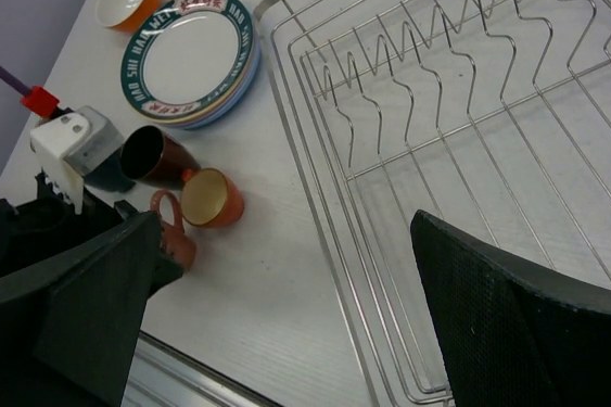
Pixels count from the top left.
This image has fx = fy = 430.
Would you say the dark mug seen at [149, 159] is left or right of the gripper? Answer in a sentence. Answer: To center on the dark mug seen at [149, 159], the arm must translate left.
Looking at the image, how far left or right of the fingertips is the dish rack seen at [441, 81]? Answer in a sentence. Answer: I need to move sideways to line up with the dish rack, and the move is 15.9 centimetres to the right.
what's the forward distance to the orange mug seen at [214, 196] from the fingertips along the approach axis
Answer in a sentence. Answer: The forward distance from the fingertips along the approach axis to the orange mug seen at [214, 196] is 17.1 centimetres.
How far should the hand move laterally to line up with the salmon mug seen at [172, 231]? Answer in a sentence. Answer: In the left-right direction, the salmon mug seen at [172, 231] is displaced from the claw by 12.9 centimetres to the left.
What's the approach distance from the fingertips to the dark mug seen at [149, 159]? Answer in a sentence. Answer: The dark mug seen at [149, 159] lies ahead of the gripper tips, along the gripper axis, by 24.0 centimetres.
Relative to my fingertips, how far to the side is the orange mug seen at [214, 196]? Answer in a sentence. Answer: The sideways correction needed to align the end effector with the orange mug seen at [214, 196] is 7.5 centimetres to the left.
